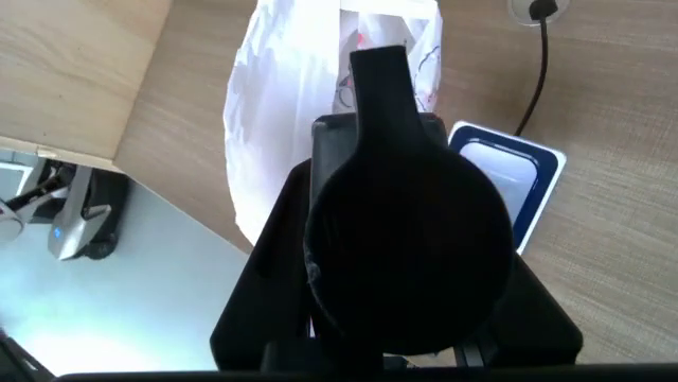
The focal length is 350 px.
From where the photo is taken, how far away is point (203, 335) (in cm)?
139.2

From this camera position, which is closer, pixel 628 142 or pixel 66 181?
pixel 628 142

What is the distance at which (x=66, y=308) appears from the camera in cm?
179.7

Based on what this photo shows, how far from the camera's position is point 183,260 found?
1.51 m

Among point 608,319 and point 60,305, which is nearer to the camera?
point 608,319

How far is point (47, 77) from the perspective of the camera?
519mm

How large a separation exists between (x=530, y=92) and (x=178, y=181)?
502mm

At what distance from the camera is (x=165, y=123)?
589mm

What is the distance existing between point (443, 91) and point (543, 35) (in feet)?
0.36

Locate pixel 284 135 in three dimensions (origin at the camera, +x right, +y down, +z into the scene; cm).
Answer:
(-6.9, -6.8, 44.9)

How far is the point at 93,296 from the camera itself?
5.639 ft

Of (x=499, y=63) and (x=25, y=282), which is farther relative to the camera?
(x=25, y=282)

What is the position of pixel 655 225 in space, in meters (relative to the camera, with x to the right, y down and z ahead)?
(0.273, 0.032, 0.294)

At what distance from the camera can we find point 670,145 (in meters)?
0.30

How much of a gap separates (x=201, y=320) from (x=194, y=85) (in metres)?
1.15

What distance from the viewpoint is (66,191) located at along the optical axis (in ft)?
5.23

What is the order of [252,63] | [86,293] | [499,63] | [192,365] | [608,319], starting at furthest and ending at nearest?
[86,293] > [192,365] > [252,63] > [499,63] > [608,319]

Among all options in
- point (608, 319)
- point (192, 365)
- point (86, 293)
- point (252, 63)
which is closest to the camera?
point (608, 319)

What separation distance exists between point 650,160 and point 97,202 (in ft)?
6.16

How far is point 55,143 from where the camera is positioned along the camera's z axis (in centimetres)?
56.0

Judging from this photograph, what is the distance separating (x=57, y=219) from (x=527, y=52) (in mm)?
1931

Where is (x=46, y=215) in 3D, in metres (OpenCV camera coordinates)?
(-1.363, 0.131, 1.600)

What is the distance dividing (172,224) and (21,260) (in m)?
1.28
